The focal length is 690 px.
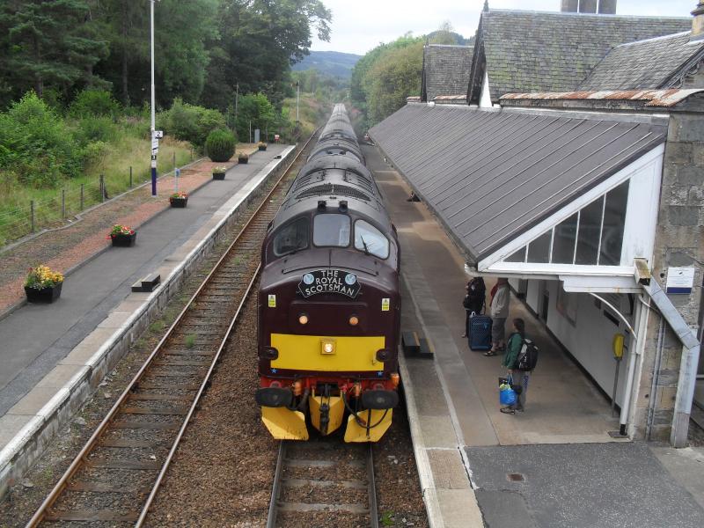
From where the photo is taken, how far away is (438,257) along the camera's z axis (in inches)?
855

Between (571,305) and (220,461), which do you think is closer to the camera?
(220,461)

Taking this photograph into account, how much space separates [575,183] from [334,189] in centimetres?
423

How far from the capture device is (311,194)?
11938 millimetres

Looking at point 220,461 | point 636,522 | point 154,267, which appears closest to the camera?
point 636,522

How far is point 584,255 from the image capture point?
9641 millimetres

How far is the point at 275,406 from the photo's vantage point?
939cm

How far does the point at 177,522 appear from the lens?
26.8 ft

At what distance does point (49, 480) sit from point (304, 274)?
4.28m

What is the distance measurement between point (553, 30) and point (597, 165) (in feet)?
40.6

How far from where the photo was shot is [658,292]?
9.62 m

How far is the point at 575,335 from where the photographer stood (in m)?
13.1

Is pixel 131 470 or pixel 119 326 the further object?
pixel 119 326

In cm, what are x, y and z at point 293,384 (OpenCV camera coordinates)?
(-81, 167, 963)

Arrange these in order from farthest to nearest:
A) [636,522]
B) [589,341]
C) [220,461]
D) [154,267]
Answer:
[154,267], [589,341], [220,461], [636,522]

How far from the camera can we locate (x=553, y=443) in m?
10.1

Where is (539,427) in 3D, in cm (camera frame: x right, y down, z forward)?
(285, 249, 1056)

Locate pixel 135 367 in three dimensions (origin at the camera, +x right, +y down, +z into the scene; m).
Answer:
(-4.03, 1.92, 12.84)

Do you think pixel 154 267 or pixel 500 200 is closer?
pixel 500 200

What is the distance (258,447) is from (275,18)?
65.4 m

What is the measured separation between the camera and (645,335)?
9.91 m

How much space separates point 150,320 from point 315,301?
709 cm

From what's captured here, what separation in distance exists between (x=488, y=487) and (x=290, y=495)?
99.7 inches
